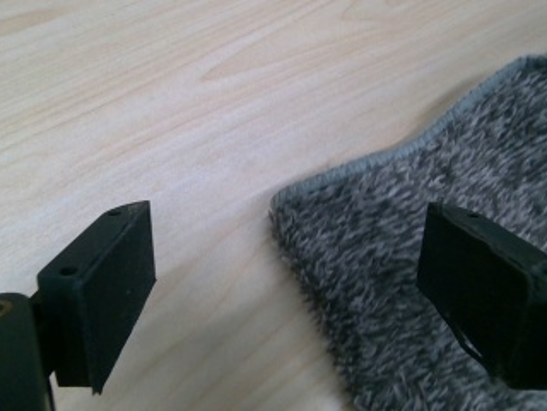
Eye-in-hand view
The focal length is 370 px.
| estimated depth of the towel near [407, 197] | 12.5 cm |
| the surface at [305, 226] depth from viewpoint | 12.1 cm |
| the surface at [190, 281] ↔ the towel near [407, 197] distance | 7.7 cm |
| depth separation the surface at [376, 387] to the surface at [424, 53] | 5.7 cm |
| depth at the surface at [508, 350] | 7.0 cm |
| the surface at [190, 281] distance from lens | 12.0 cm |
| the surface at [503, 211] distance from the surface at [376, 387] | 7.4 cm |
